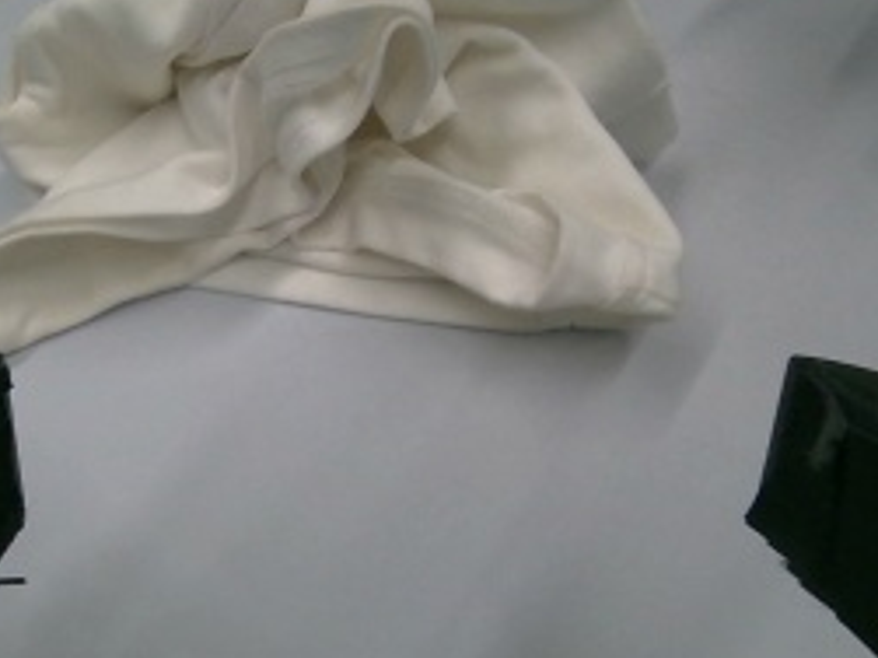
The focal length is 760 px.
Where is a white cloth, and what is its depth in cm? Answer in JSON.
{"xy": [323, 127], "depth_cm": 19.7}
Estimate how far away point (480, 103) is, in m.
0.229
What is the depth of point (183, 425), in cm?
21.3
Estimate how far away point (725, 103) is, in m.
0.279
